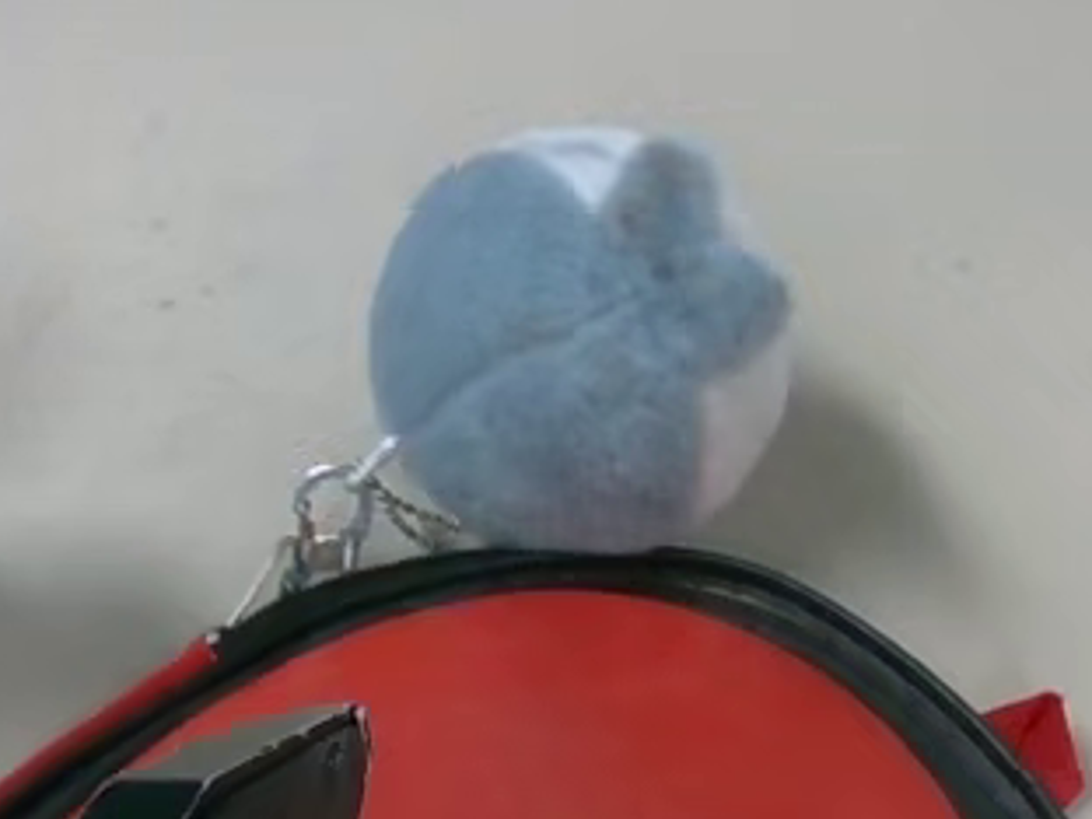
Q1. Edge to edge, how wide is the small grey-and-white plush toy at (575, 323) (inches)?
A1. Probably around 2.7 in.

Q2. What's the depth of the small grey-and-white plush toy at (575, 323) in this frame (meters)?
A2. 0.214 m.

